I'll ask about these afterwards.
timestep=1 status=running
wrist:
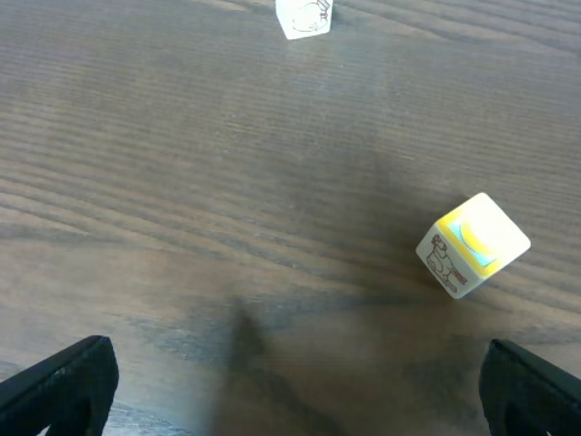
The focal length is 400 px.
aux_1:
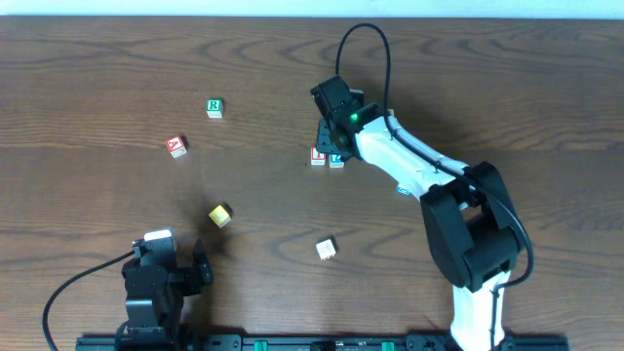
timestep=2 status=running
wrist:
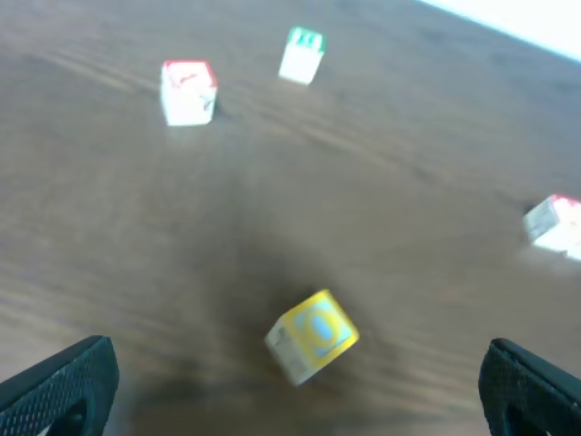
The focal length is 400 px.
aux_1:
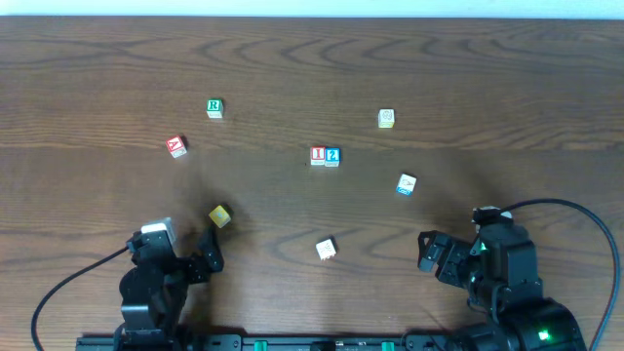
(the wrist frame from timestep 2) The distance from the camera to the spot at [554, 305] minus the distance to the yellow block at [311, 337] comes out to 99 mm.
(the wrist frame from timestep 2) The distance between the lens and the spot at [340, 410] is 205 mm.
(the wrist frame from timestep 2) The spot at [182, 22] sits 352 mm from the camera.
